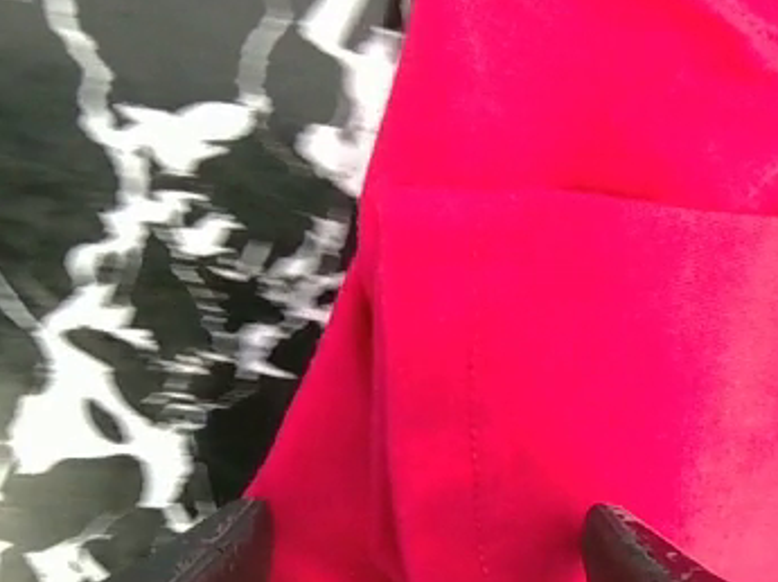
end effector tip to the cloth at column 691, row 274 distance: 64mm
